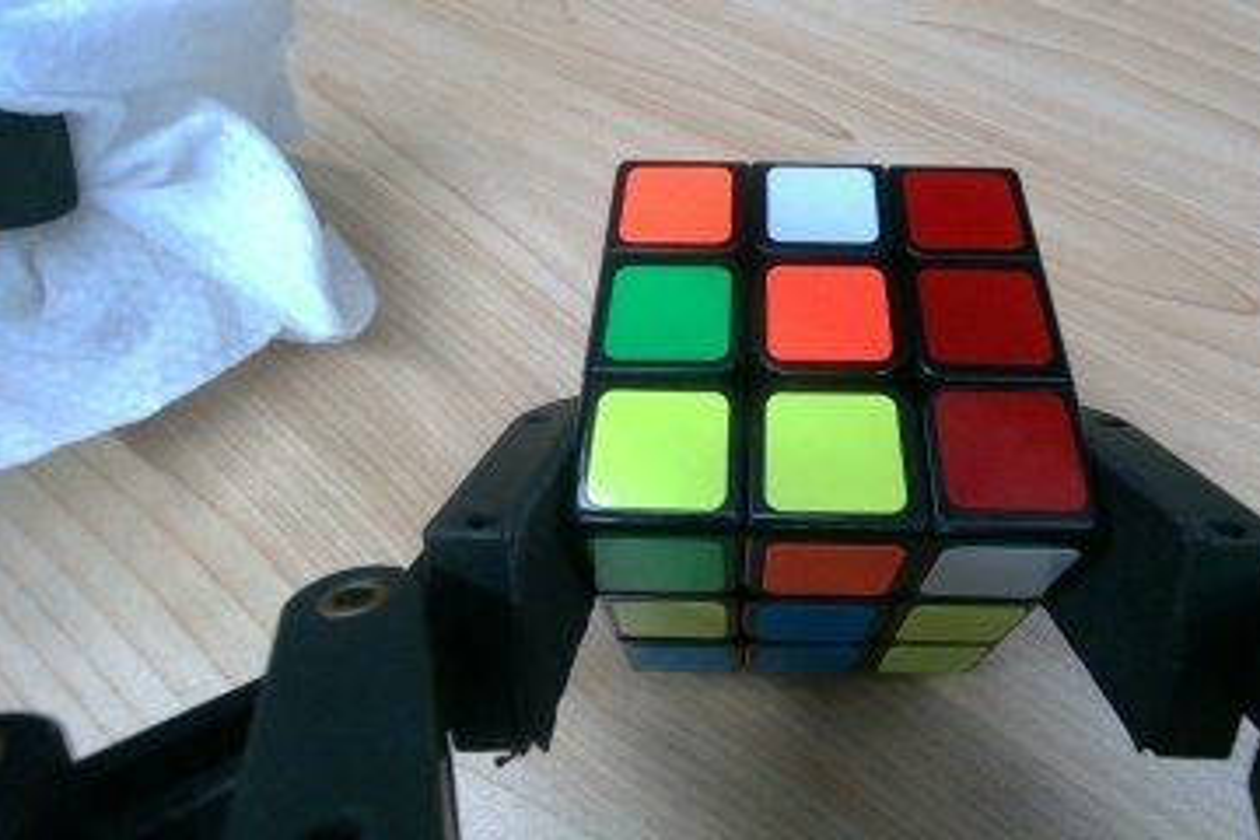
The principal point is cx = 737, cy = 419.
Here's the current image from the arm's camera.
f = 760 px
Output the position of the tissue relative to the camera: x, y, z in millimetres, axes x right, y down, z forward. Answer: (-106, -29, 146)
